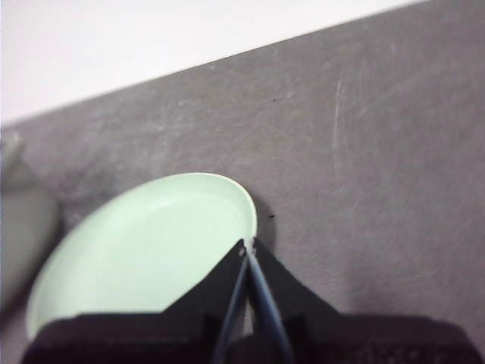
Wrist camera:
I want to know how far point <42, 71> is from the camera. (in inches) Reply in plain English. Estimated at 31.5 inches.
For point <430, 83> and the steamer at <19, 219>, how much farther from the camera is the first, in inches? Reply in plain English. My estimate is 3.6 inches.
What's the camera depth reading for point <295, 27>, in inches? Reply in plain English. Its depth is about 27.9 inches.
How much distance separates the camera from point <391, 144>, in inches? Reply in plain English. About 13.3 inches.
Tell me how far into the scene point <207, 131> sits, measured from the camera. (in inches) Reply in plain English. 19.3 inches from the camera.
How far into the scene is point <106, 241>, counting from the camera, in inches? Reply in plain English. It's about 13.4 inches away.
Find the distance between point <232, 351> and the camera. (in inches) Reply in plain English. 3.4 inches.
